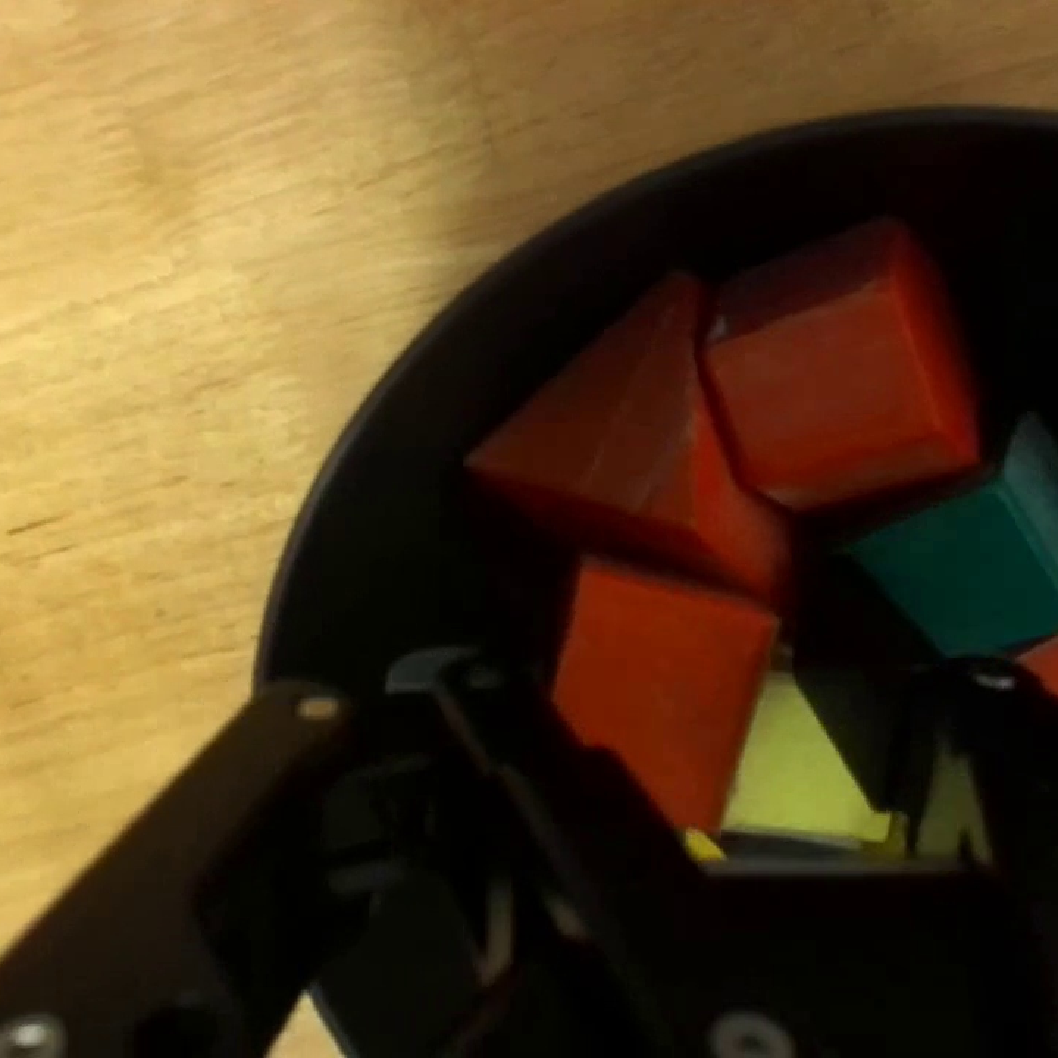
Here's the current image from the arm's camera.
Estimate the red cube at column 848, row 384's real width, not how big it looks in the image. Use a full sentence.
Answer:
The red cube at column 848, row 384 is roughly 3.4 cm across.
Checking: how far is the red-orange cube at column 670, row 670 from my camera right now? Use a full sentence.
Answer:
Relative to the camera, the red-orange cube at column 670, row 670 sits at a depth of 14.7 cm.
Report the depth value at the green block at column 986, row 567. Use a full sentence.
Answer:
From the lens, the green block at column 986, row 567 is about 15.0 cm away.
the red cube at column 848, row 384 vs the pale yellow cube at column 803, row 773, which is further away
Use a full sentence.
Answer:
Of the two, the red cube at column 848, row 384 and the pale yellow cube at column 803, row 773, the farther is the pale yellow cube.
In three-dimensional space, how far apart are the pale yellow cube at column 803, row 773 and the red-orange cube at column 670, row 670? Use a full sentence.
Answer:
distance from the pale yellow cube at column 803, row 773 to the red-orange cube at column 670, row 670 is roughly 3.7 cm
